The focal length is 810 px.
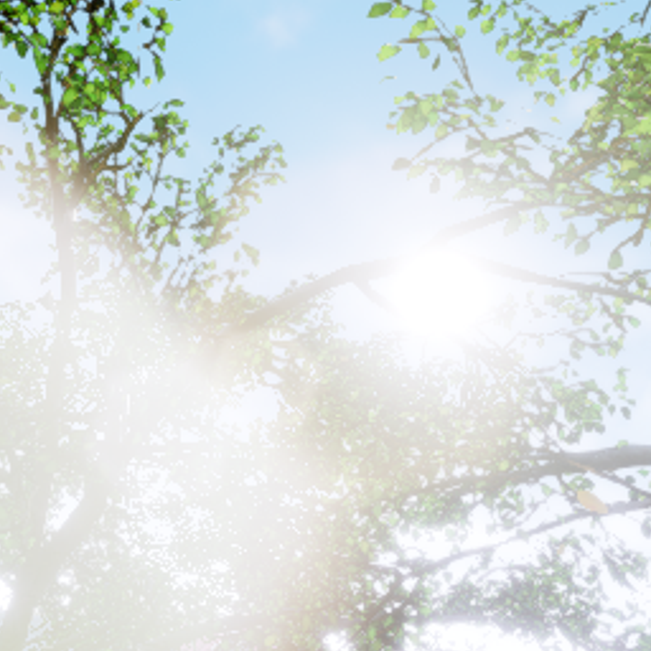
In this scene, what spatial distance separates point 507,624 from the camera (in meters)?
12.5

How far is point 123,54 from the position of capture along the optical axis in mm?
6214

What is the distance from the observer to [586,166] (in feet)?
28.5

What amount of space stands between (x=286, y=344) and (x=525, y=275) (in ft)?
14.6

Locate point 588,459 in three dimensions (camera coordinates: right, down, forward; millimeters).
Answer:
(2481, 1348, 8197)

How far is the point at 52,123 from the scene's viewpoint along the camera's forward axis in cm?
795

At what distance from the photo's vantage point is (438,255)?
9466 mm

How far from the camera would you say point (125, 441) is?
427 inches

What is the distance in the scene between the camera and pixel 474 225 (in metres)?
9.22

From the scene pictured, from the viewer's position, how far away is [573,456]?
29.1 feet

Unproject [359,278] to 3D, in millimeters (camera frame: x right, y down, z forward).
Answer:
(331, -498, 9866)

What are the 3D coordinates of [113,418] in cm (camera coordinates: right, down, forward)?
(-321, 142, 1172)

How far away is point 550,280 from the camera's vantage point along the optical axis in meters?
9.24
